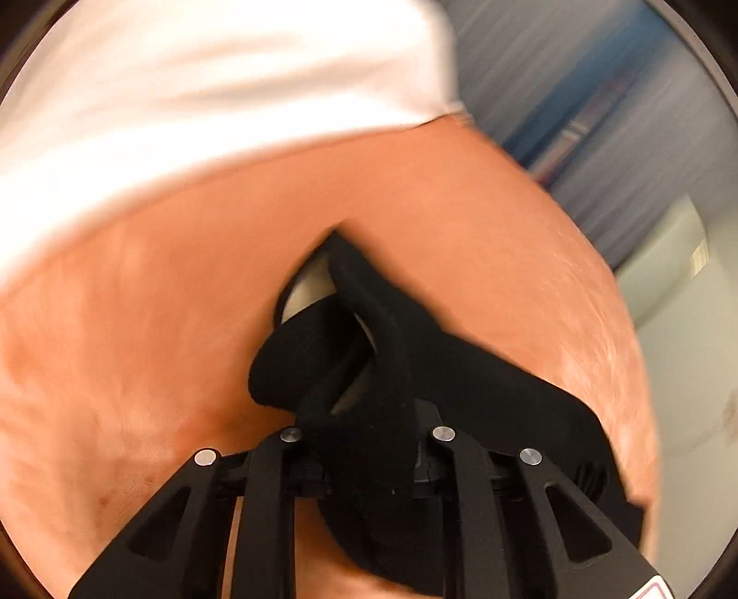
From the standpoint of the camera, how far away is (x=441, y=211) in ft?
1.256

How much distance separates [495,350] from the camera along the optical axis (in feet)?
0.876

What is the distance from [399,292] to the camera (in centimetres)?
19.6

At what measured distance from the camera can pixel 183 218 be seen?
18.2 centimetres

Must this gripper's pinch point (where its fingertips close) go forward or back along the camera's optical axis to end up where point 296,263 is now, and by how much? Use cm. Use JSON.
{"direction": "forward", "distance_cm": 7.9}

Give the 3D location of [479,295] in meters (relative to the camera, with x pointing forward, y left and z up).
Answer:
(0.307, -0.122, 0.016)

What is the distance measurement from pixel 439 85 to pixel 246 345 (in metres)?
0.856

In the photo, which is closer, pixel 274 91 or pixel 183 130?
pixel 183 130

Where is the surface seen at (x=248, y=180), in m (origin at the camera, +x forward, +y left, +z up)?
(0.237, 0.117, 0.124)

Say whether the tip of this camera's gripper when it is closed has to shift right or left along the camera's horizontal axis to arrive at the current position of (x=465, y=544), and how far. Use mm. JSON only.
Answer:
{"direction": "right", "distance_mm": 18}

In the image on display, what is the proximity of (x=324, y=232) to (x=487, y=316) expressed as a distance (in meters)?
0.189

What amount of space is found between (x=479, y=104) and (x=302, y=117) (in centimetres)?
166.9

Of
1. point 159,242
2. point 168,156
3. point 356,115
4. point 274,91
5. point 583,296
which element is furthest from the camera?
point 583,296

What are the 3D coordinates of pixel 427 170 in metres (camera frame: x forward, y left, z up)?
(0.454, -0.100, 0.245)

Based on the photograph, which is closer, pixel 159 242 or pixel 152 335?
pixel 152 335

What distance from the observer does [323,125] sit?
1.156 feet

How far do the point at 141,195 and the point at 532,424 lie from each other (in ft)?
1.276

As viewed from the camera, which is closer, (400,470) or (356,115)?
(400,470)

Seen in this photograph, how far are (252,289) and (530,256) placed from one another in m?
0.488

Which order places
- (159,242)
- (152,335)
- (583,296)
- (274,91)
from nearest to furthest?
(152,335) → (159,242) → (274,91) → (583,296)

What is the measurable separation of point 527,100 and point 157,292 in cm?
199.1

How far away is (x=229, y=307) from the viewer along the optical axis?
165 mm

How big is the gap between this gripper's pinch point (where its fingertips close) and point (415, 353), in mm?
57

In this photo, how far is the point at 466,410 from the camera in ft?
0.594

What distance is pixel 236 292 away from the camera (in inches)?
6.81

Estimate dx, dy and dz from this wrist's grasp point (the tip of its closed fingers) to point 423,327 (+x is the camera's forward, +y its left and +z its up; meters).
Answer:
(0.060, -0.036, 0.022)

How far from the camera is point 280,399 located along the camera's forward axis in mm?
134
